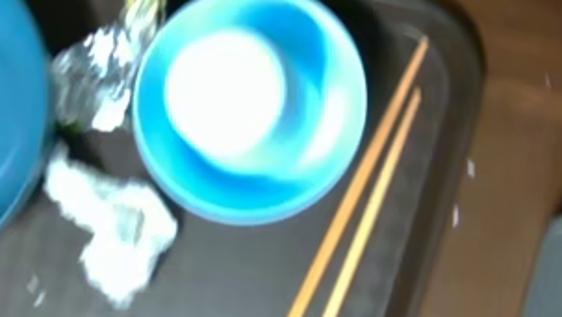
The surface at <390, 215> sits 0.34 meters from the camera.
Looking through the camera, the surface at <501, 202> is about 0.34 meters away.
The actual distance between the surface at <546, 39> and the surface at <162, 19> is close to 0.20 meters.
